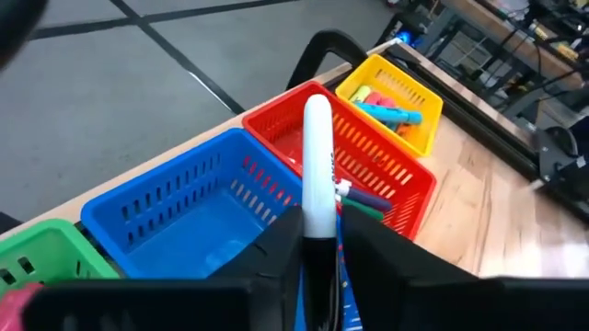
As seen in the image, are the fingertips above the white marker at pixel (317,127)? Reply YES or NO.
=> NO.
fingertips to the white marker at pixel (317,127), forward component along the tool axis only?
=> Around 20 mm to go.
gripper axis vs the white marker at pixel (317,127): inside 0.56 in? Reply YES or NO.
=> NO
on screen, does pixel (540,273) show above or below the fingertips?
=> Pixel (540,273) appears below the fingertips in the photo.
